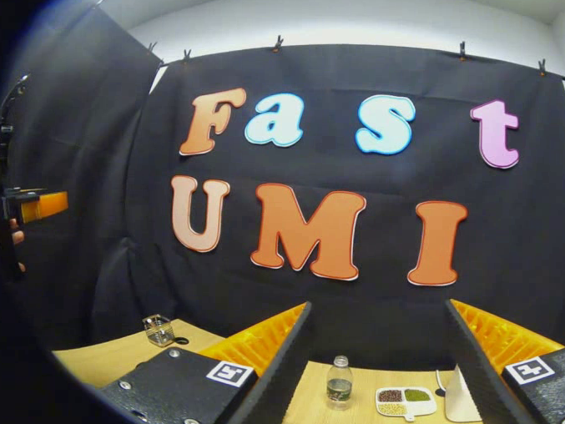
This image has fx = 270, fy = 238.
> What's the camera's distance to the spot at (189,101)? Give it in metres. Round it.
It's 0.81 metres away.
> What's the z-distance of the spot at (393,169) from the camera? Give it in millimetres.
Estimated at 590 millimetres.
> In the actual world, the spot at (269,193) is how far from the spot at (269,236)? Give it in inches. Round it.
Straight line: 5 inches.
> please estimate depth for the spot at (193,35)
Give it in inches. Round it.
Depth: 44 inches.
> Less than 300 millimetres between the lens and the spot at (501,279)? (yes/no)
no
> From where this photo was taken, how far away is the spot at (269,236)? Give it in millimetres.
701 millimetres.
